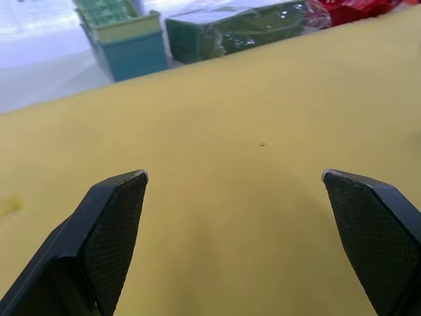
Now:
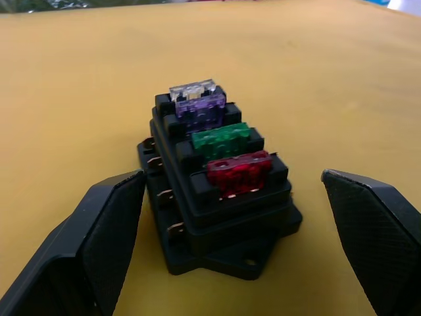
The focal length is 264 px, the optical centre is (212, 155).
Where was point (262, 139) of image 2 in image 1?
out of view
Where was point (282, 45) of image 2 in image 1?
out of view
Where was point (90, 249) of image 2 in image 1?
on the gripper
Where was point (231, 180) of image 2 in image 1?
out of view
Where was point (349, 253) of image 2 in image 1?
on the gripper
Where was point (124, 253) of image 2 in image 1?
on the gripper
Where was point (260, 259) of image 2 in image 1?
out of view
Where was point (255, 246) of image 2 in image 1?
out of view
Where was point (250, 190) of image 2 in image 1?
out of view
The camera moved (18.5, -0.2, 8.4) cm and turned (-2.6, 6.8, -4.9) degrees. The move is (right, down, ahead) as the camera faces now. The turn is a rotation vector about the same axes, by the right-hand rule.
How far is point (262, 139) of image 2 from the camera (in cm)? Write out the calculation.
Match in image 1: out of view, so can't triangulate
Depth: about 9.4 cm
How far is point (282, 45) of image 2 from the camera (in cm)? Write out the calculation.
Match in image 1: out of view, so can't triangulate
Depth: about 26.6 cm
